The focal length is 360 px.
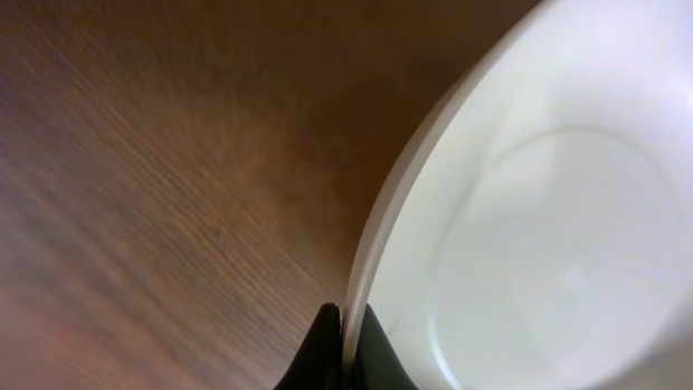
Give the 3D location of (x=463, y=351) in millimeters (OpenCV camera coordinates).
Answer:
(44, 59, 135)

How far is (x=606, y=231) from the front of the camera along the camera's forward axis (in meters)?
0.141

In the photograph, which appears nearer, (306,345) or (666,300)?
(306,345)

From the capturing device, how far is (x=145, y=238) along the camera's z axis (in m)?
0.140

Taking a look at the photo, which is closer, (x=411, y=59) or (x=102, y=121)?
(x=102, y=121)

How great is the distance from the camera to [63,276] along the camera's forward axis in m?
0.135

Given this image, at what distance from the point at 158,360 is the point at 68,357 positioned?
31mm

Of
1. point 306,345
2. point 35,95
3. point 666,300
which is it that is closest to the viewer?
point 306,345

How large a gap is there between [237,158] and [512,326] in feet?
0.415

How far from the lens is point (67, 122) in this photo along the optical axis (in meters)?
0.130

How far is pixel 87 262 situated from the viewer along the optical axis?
13.6 cm

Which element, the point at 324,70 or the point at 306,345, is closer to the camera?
the point at 306,345

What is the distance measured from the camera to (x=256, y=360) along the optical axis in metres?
0.155

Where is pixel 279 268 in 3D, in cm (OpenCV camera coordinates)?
(-2.8, 3.1, 15.4)

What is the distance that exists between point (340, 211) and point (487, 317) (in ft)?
0.234

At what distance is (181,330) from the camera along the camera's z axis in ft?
0.480

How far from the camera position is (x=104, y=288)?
13.8 centimetres

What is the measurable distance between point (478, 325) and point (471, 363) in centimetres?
1.5

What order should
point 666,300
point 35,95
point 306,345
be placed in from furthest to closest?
point 666,300 > point 35,95 > point 306,345

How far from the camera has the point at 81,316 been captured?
137 millimetres

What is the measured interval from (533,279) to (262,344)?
0.113m

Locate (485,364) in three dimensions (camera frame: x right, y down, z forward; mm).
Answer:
(53, 65, 138)

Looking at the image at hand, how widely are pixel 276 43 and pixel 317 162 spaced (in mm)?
50
